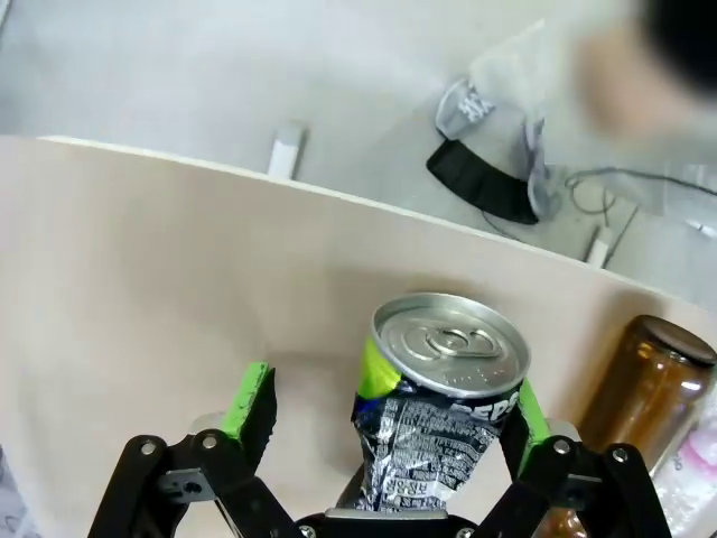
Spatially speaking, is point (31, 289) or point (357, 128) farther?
point (357, 128)

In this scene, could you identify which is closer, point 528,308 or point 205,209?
point 205,209

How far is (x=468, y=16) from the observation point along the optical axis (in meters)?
0.77

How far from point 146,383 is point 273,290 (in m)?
0.07

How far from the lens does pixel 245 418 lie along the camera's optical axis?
0.345 ft

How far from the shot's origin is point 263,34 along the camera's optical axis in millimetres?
751

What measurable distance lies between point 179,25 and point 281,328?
881mm

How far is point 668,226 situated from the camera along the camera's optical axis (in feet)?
3.62

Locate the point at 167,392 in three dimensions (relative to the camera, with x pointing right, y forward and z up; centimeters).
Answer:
(-8.0, 15.3, -4.9)

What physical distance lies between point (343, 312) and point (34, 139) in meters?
0.14

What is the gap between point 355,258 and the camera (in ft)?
0.46

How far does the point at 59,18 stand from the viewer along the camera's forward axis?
0.65 m

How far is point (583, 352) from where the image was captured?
6.62 inches

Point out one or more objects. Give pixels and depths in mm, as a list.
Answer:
- silvery-grey can (441, 395): 103 mm

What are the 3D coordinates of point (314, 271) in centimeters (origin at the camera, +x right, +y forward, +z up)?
(-1.5, 14.1, 0.1)

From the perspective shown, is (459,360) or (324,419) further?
(324,419)

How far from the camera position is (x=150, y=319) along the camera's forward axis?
14.1 centimetres

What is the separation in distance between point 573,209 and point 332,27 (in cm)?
78.0
